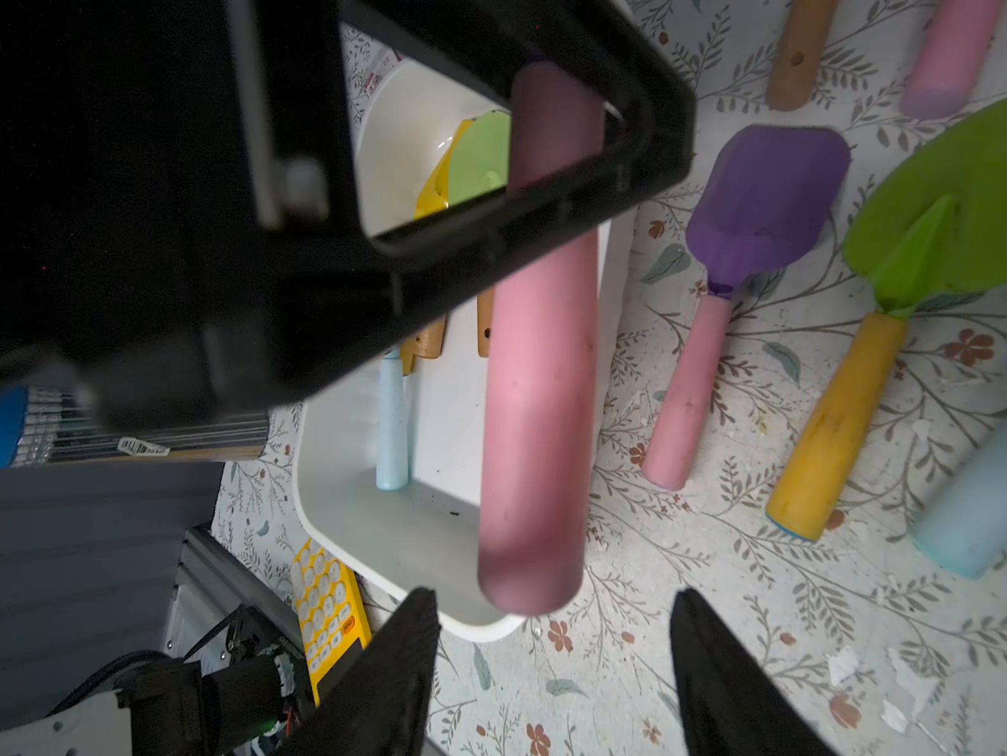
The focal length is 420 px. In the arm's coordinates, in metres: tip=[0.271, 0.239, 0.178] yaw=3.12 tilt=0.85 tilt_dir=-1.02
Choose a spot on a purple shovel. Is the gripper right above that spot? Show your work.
Purple shovel: at (759, 216)
Going straight down, the gripper lands at: (719, 531)
Gap right in the picture ≈ 0.037 m
Gap up in the picture ≈ 0.152 m
Picture right, in the arm's axes = (cos(yaw), sin(yaw)) = (cos(3.12), sin(3.12)) = (-1.000, 0.022)
Picture up, in the arm's axes = (-sin(yaw), cos(yaw)) = (-0.022, -1.000)
Move = gap right × picture right + gap up × picture up = 0.037 × (-1.000, 0.022) + 0.152 × (-0.022, -1.000) = (-0.040, -0.151) m
New position = tip + move = (0.271, 0.239) + (-0.040, -0.151) = (0.231, 0.088) m
Length of the move = √((-0.040)² + (-0.151)²) = 0.156 m
Lined up (within 0.02 m)? 0.156 ≥ 0.02, so no
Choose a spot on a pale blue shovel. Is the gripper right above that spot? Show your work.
Pale blue shovel: at (986, 500)
Going straight down, the gripper lands at: (719, 531)
Gap right in the picture ≈ 0.106 m
Gap up in the picture ≈ 0.021 m
Picture right, in the arm's axes = (cos(yaw), sin(yaw)) = (cos(3.12), sin(3.12)) = (-1.000, 0.022)
Picture up, in the arm's axes = (-sin(yaw), cos(yaw)) = (-0.022, -1.000)
Move = gap right × picture right + gap up × picture up = 0.106 × (-1.000, 0.022) + 0.021 × (-0.022, -1.000) = (-0.106, -0.019) m
New position = tip + move = (0.271, 0.239) + (-0.106, -0.019) = (0.165, 0.220) m
Length of the move = √((-0.106)² + (-0.019)²) = 0.108 m
Lined up (within 0.02 m)? 0.108 ≥ 0.02, so no
